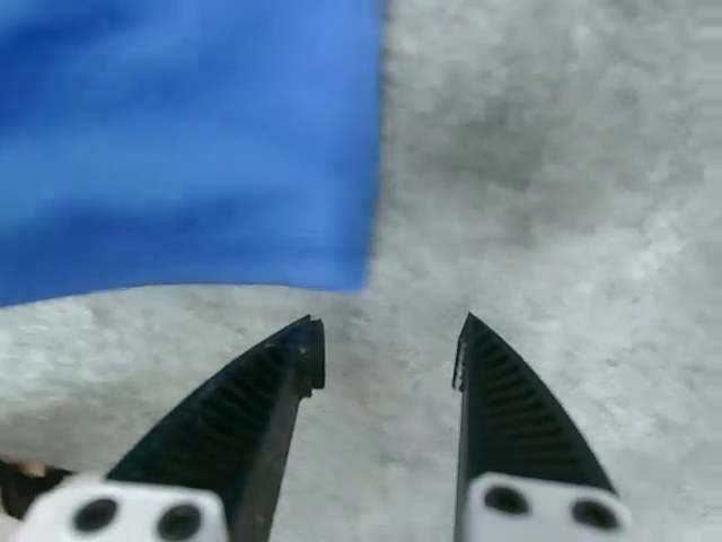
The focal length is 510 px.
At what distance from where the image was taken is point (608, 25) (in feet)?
0.373

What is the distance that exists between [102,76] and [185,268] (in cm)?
5.6

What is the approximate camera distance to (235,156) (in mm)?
130

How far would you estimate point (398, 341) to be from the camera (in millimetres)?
172

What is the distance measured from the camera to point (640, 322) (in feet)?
0.577

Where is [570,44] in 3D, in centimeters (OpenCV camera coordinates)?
(4.9, -5.0, 11.6)

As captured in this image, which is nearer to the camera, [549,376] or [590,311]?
[590,311]

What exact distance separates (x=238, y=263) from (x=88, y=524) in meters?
0.086

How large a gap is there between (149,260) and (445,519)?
207 millimetres

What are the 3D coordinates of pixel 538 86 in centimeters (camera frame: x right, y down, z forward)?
(4.4, -4.3, 12.2)

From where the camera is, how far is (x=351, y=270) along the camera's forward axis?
15.5 cm

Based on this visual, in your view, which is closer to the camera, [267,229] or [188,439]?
[188,439]

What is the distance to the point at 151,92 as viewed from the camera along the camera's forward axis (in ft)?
0.388

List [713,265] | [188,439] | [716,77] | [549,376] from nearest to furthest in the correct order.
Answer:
1. [188,439]
2. [716,77]
3. [713,265]
4. [549,376]

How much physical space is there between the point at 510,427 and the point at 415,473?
150 millimetres

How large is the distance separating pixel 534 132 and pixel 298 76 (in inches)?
2.37

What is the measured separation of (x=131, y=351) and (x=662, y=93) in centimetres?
16.7

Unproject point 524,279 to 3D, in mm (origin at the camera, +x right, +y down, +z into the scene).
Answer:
(52, 4, 157)

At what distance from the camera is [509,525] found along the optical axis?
0.072 meters

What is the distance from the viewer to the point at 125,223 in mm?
139

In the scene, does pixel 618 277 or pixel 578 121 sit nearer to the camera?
pixel 578 121

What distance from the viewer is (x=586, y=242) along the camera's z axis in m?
0.152

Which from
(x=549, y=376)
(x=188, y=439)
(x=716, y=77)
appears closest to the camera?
(x=188, y=439)
